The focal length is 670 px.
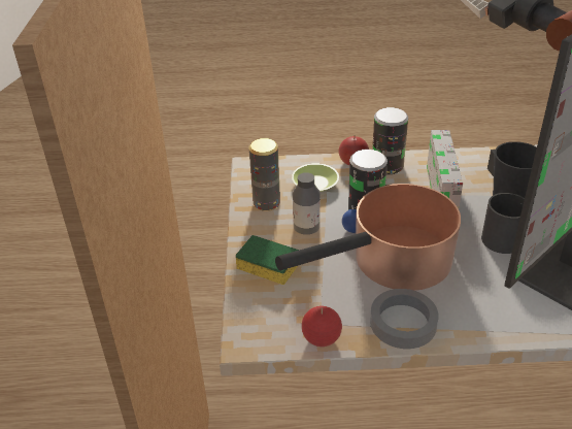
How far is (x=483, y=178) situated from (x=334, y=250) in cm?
46.0

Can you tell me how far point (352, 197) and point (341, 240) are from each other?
0.629ft

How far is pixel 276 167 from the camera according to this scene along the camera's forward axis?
3.998ft

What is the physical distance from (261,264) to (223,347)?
0.524ft

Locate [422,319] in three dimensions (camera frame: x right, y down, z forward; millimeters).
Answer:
(212, 163, 1046)

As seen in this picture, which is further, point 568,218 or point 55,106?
point 568,218

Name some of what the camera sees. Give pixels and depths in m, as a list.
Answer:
- mug [500,225]: 1.126 m
- pot [397,225]: 1.218 m

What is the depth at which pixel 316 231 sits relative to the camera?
1.22 metres

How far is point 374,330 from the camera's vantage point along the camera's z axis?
1022 mm

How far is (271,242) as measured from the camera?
1150mm

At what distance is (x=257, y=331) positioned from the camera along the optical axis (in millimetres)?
1037

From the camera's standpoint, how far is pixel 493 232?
114.4cm

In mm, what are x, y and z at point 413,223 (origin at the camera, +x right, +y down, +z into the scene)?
(231, 16, 1209)

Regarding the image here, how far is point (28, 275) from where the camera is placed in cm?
248.9

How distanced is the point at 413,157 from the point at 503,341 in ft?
1.65

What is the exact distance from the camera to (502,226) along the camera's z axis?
3.689 ft
